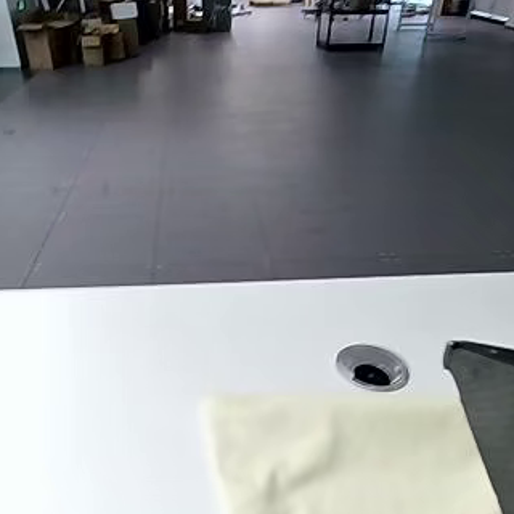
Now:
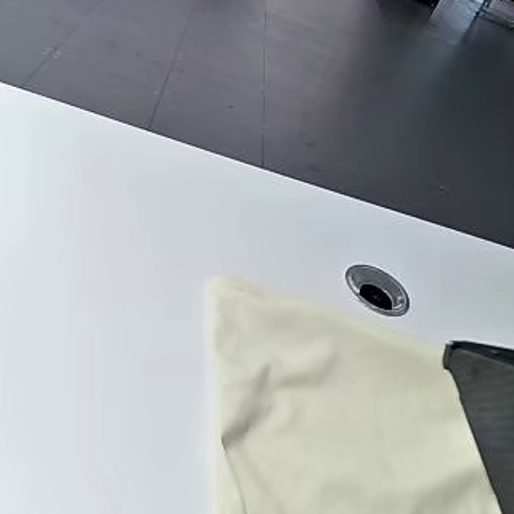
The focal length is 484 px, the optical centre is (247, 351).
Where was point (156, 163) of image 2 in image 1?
[141, 309]
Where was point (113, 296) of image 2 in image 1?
[121, 451]
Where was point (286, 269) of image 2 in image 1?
[277, 368]
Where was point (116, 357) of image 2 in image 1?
[132, 511]
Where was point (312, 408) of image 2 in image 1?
[326, 505]
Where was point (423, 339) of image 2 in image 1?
[425, 394]
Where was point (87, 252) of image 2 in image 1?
[93, 417]
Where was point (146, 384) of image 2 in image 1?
out of view
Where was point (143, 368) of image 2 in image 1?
out of view
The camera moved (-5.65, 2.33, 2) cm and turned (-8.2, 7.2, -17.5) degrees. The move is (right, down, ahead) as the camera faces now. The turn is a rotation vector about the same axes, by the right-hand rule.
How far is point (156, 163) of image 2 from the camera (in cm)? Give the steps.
Match in image 1: (141, 309)
Lens distortion: small
Without the rotation = (141, 309) rotated by (8.2, -7.2, 17.5) degrees = (102, 194)
Parallax in x = 102 − 156 = -54 px
Pixels from centre = 102 − 247 = -145 px
Depth = (focal length × move right − pixels from centre × move ahead) / parallax = (484 × (-5.65) − (-145) × 2) / (-54) = (-2734.6 − (-290)) / (-54) = -2444.6 / (-54) = 45.3 cm
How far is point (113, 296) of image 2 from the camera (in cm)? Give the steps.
Match in image 1: (121, 451)
Lens distortion: small
Without the rotation = (121, 451) rotated by (8.2, -7.2, 17.5) degrees = (42, 331)
Parallax in x = 42 − 113 = -71 px
Pixels from centre = 42 − 247 = -205 px
Depth = (focal length × move right − pixels from centre × move ahead) / parallax = (484 × (-5.65) − (-205) × 2) / (-71) = (-2734.6 − (-410)) / (-71) = -2324.6 / (-71) = 32.7 cm
